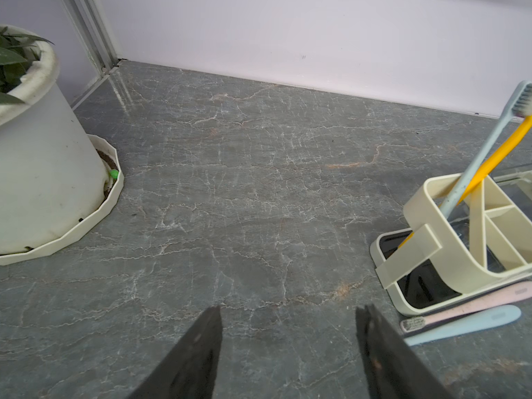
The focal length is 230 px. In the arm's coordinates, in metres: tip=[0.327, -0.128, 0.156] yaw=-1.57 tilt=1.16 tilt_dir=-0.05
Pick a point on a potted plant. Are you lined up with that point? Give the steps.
Potted plant: pixel (32, 181)
Going straight down, the gripper lands at: (264, 360)
Error right in the image ≈ -0.205 m
Error up in the image ≈ 0.106 m
Image right, in the arm's axes = (cos(yaw), sin(yaw)) = (cos(-1.57), sin(-1.57)) = (0.001, -1.000)
Image up, in the arm's axes = (-sin(yaw), cos(yaw)) = (1.000, 0.001)
Move = error right × image right + error up × image up = -0.205 × (0.001, -1.000) + 0.106 × (1.000, 0.001) = (0.106, 0.205) m
Goal = tip + move = (0.327, -0.128) + (0.106, 0.205) = (0.433, 0.077) m
Length of the move = √(0.106² + 0.205²) = 0.231 m
Lined up (within 0.02 m)? 0.231 ≥ 0.02, so no
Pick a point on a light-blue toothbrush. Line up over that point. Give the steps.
Light-blue toothbrush: pixel (502, 314)
Going straight down, the gripper lands at: (264, 360)
Error right in the image ≈ 0.244 m
Error up in the image ≈ 0.039 m
Image right, in the arm's axes = (cos(yaw), sin(yaw)) = (cos(-1.57), sin(-1.57)) = (0.001, -1.000)
Image up, in the arm's axes = (-sin(yaw), cos(yaw)) = (1.000, 0.001)
Move = error right × image right + error up × image up = 0.244 × (0.001, -1.000) + 0.039 × (1.000, 0.001) = (0.039, -0.244) m
Goal = tip + move = (0.327, -0.128) + (0.039, -0.244) = (0.366, -0.372) m
Length of the move = √(0.039² + (-0.244)²) = 0.247 m
Lined up before moving (within 0.02 m)? 0.247 ≥ 0.02, so no
